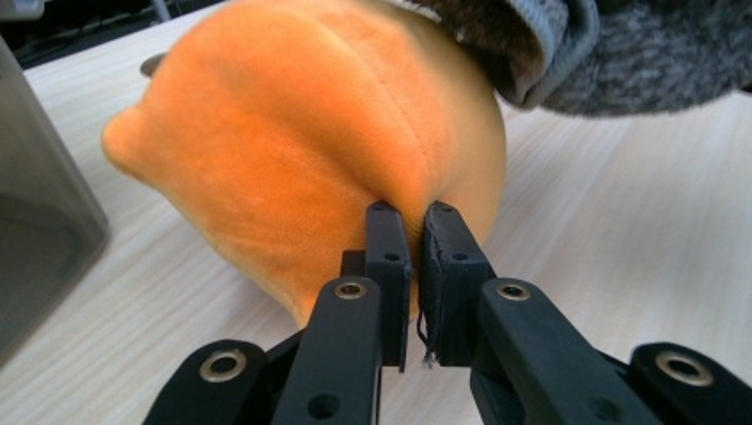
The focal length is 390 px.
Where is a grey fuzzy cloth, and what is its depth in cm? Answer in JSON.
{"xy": [591, 57], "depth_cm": 12.1}
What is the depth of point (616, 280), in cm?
18.3
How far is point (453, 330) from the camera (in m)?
0.07
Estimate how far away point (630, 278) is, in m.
0.18
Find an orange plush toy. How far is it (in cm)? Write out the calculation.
Position in the image: (316, 108)
Edge pixels: (197, 27), (421, 221)
Size in the image = √((421 − 197)² + (221 − 27)²) = 296 px
Physical size ≈ 7.2 cm
Depth = focal length × physical size / size in the image = 390 × 7.2 / 296 = 9.5 cm
